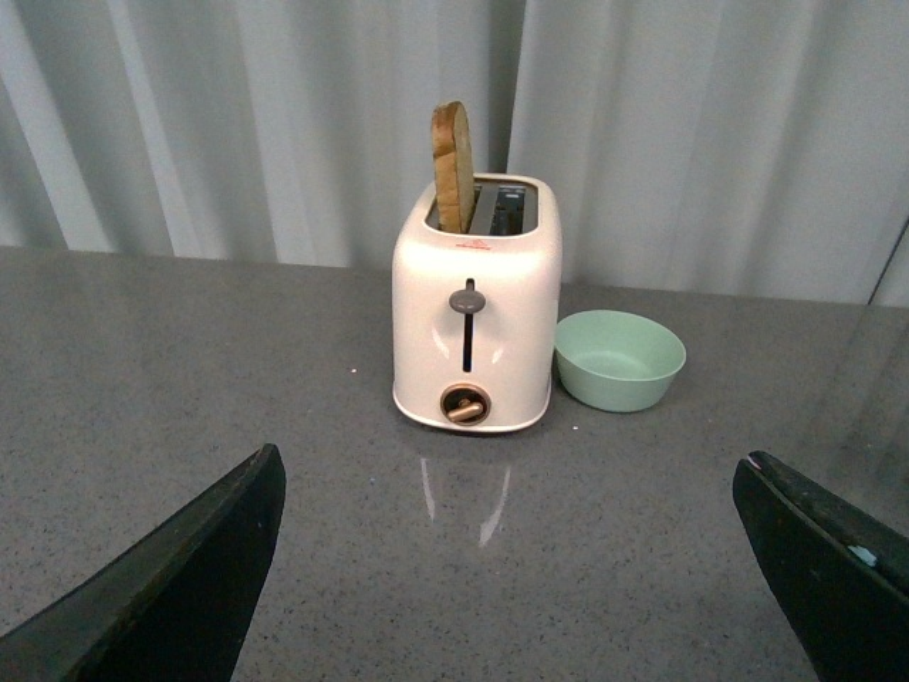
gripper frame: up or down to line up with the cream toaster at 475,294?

Down

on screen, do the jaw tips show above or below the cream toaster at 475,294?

Below

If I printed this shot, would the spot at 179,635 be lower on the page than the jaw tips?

Yes

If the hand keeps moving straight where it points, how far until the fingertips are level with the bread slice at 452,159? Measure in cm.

~34.7 cm

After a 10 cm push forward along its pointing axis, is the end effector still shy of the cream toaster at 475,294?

Yes

